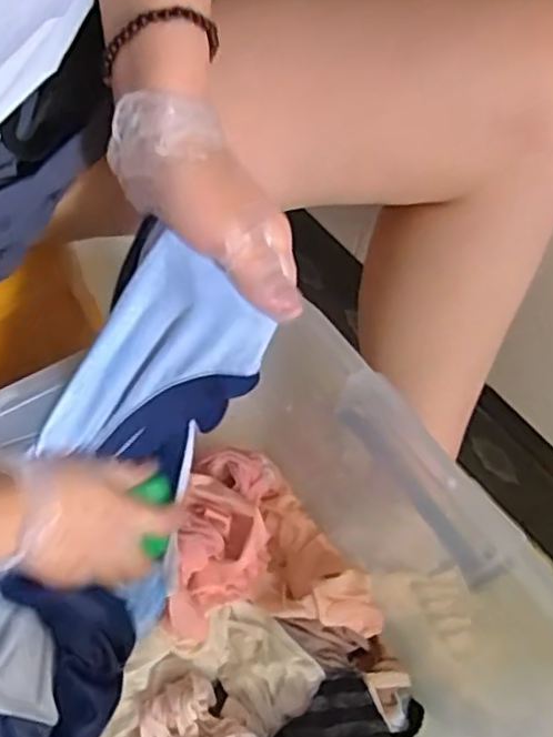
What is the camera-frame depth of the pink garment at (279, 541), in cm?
57.4
